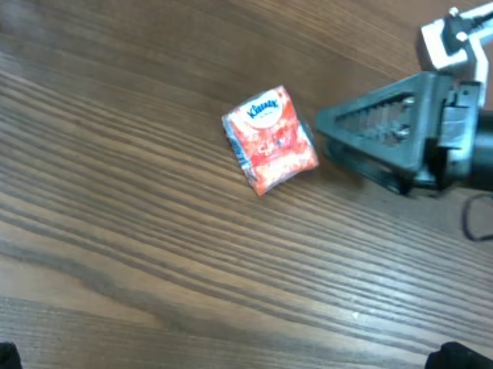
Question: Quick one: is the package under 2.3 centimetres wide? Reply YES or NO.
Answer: NO.

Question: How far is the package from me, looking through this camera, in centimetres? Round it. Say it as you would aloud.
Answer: Thirty-three centimetres.

